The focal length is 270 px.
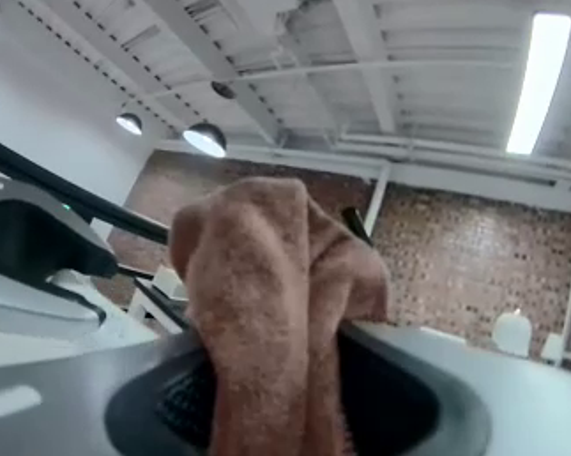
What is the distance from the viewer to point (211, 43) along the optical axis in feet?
8.517

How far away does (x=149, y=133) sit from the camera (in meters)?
5.517

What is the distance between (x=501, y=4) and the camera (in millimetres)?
1050

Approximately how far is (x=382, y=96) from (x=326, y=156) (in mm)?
1281

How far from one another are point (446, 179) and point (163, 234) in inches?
108.59

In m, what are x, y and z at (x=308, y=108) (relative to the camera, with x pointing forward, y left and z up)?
(2.998, -0.272, 1.437)

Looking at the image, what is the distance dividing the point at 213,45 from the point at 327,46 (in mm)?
1428

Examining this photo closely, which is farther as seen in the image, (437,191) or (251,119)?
(251,119)

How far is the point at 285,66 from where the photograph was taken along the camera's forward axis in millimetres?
2387

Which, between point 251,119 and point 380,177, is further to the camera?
point 251,119

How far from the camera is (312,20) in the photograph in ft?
6.146

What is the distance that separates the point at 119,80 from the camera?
14.262 ft

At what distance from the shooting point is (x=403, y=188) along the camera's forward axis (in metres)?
2.835

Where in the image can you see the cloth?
(258, 354)

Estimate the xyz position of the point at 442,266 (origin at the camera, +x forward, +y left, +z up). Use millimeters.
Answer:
(2385, -1533, -404)

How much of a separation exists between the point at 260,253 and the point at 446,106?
2855mm

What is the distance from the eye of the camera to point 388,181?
2.939m
